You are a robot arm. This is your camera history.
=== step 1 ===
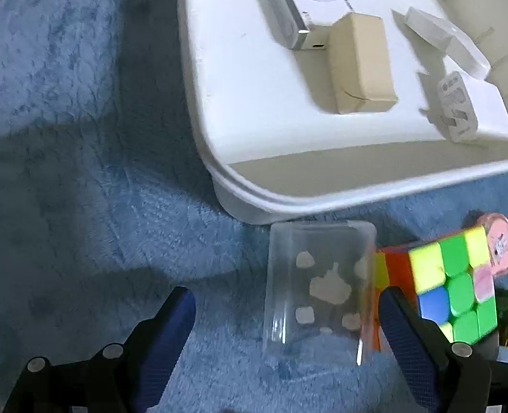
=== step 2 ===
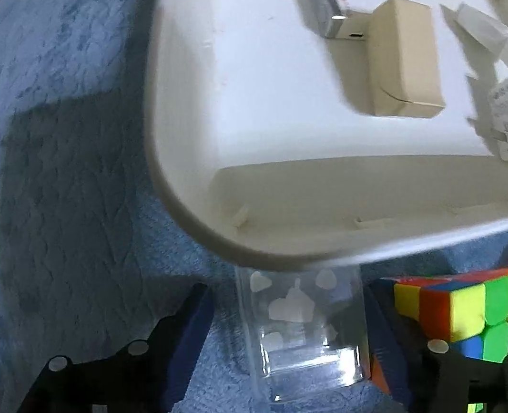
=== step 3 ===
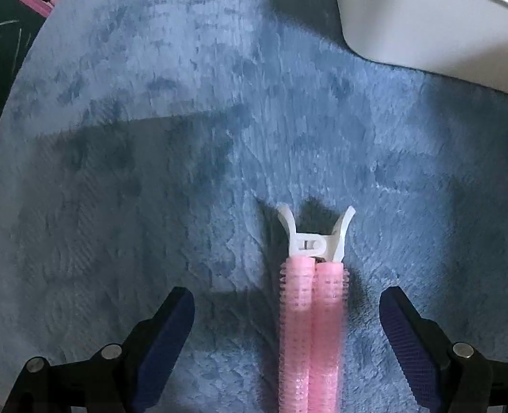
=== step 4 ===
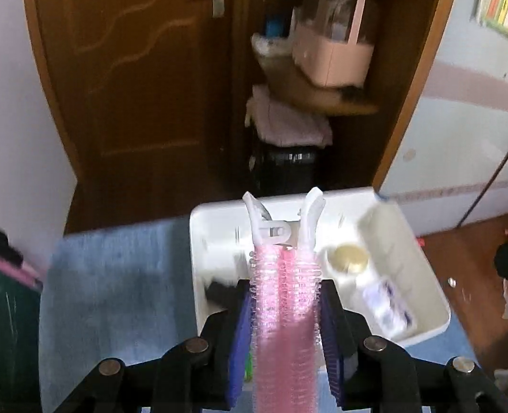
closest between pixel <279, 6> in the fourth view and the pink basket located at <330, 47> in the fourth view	pink basket located at <330, 47> in the fourth view
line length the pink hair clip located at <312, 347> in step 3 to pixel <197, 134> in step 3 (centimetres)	11.4
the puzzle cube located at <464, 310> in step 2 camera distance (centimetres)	7.0
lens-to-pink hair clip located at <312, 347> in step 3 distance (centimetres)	10.2
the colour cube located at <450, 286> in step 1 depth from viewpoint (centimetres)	10.1
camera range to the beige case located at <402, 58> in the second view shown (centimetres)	10.4
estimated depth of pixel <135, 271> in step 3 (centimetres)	13.2
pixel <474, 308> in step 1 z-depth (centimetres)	10.2
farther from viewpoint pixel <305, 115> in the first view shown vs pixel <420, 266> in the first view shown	pixel <305, 115> in the first view shown
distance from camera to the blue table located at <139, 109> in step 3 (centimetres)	15.5
